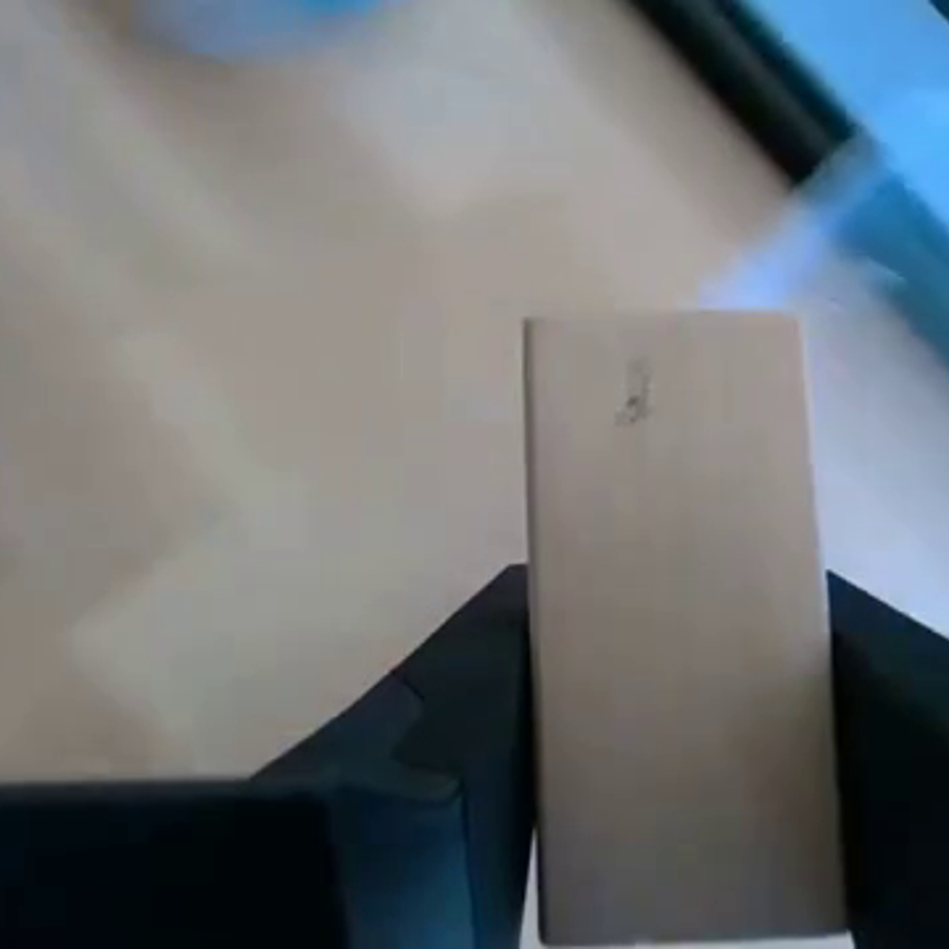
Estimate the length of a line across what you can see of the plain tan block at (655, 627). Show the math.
Real span ≈ 3.0 cm
Edge pixels: (531, 633), (828, 619)
Span in the image = √((828 − 531)² + (633 − 619)²) = 297 px
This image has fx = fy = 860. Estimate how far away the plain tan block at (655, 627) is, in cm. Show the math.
Depth = focal length × real span ÷ span in the image = 860 × 3.0 ÷ 297 = 8.7 cm
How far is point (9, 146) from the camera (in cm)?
22.0
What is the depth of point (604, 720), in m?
0.079
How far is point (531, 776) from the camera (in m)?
0.083
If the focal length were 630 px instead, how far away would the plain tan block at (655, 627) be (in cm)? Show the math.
Depth = focal length × real span ÷ span in the image = 630 × 3.0 ÷ 297 = 6.4 cm
